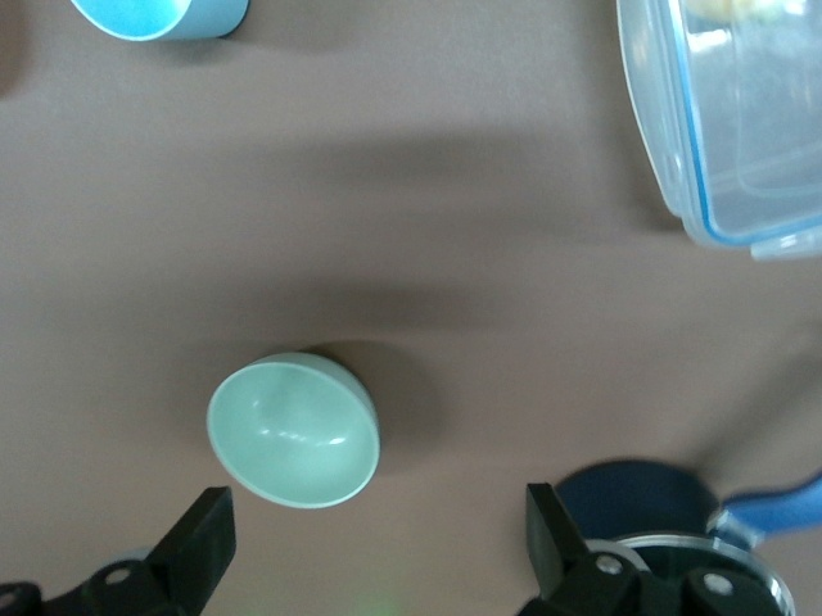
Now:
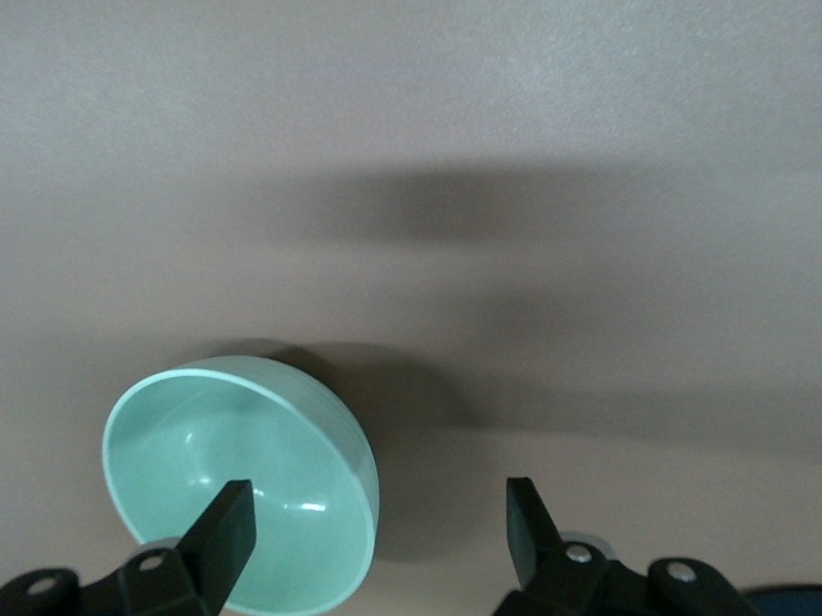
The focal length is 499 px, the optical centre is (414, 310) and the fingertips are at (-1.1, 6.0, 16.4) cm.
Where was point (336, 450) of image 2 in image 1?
[353, 398]
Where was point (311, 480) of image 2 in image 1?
[335, 425]
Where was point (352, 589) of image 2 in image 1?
[364, 484]
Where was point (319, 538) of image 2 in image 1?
[340, 459]
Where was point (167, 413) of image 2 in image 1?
[242, 392]
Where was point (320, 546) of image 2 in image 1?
[342, 463]
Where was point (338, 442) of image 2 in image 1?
[354, 392]
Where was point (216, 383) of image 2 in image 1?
[271, 368]
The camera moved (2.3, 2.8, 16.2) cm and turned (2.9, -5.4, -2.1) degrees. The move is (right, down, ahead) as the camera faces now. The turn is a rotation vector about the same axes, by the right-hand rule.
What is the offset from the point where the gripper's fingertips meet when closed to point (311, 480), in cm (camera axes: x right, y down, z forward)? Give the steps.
Same point in image 1: (335, 425)
Lens distortion: small
Corrected for the turn = (335, 425) rotated by (-2.9, 5.4, 2.1) degrees = (377, 448)
Disparity in x = 377 − 311 = 66 px
Pixels from centre = 377 − 414 = -37 px
Depth = (focal length × move right − pixels from centre × move ahead) ÷ disparity = (499 × 2.3 − (-37) × 16.2) ÷ 66 = (1147.7 − (-599.4)) ÷ 66 = 1747.1 ÷ 66 = 26.5 cm
Right of the camera = (x − centre x) × depth ÷ focal length = (311 − 414) × 26.5 ÷ 499 = -5.5 cm
Down from the camera = (y − centre y) × depth ÷ focal length = (480 − 310) × 26.5 ÷ 499 = 9.0 cm
Offset = (right, down, depth) − fingertips = (-5.5, 9.0, 26.5) − (-1.1, 6.0, 16.4) = (-4.4, 3.0, 10.1) cm
Would closing now pinch that exact spot? no
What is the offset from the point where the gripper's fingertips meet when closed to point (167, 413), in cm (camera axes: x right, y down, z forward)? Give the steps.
Same point in image 1: (242, 392)
Lens distortion: small
Corrected for the turn = (242, 392) rotated by (-2.9, 5.4, 2.1) degrees = (289, 410)
Disparity in x = 289 − 167 = 122 px
Pixels from centre = 289 − 414 = -125 px
Depth = (focal length × move right − pixels from centre × move ahead) ÷ disparity = (499 × 2.3 − (-125) × 16.2) ÷ 122 = (1147.7 − (-2025)) ÷ 122 = 3172.7 ÷ 122 = 26.0 cm
Right of the camera ≈ -13.0 cm
Down from the camera ≈ 5.5 cm
Offset = (right, down, depth) − fingertips = (-13.0, 5.5, 26.0) − (-1.1, 6.0, 16.4) = (-11.9, -0.5, 9.6) cm
Would closing now pinch that exact spot? no
